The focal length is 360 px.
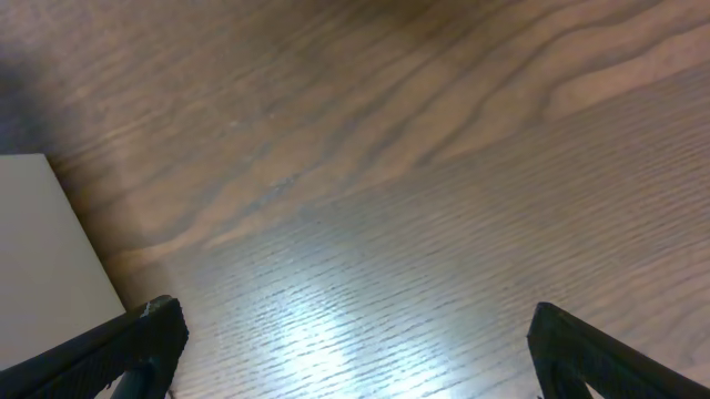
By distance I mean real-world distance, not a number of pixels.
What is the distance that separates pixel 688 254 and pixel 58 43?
39.9 cm

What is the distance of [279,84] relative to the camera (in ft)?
0.692

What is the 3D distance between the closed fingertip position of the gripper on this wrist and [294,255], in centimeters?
13.8

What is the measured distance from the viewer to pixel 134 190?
0.226m

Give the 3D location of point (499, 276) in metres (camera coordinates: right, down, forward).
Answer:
(0.092, 0.049, 0.224)

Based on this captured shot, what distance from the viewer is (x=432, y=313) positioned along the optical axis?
23.0 centimetres

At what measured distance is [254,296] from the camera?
23.4 cm

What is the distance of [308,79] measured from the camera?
0.687 feet

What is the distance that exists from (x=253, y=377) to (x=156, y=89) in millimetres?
197

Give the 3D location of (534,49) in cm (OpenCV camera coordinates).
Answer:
(10.2, -8.3, 20.0)

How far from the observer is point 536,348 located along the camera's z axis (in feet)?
0.304

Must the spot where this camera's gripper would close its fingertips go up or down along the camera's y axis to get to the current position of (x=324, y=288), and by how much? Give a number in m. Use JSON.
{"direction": "down", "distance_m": 0.023}

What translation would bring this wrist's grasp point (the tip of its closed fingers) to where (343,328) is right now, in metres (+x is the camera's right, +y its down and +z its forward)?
(-0.005, 0.051, 0.140)

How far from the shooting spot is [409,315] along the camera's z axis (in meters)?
0.231

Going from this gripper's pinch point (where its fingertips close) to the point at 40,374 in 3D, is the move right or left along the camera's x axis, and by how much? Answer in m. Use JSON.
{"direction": "left", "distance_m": 0.051}

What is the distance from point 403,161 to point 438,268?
7.1cm

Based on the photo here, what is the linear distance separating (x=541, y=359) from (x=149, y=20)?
25.0 centimetres

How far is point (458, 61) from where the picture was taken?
8.01 inches

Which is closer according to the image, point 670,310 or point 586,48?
point 586,48

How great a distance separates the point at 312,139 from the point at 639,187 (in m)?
0.196

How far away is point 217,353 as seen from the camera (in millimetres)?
242

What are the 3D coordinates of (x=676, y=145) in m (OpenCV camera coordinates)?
(0.187, -0.030, 0.205)

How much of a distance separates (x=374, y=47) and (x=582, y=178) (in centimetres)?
14.5

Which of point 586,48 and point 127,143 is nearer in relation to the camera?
point 586,48
